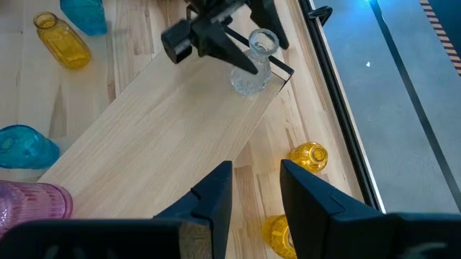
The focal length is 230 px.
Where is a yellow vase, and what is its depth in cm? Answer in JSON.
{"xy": [68, 47], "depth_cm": 44.7}
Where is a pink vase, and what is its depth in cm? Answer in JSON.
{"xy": [32, 201], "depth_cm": 22.4}
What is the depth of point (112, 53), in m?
0.519
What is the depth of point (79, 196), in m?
0.297
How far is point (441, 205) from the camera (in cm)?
151.0
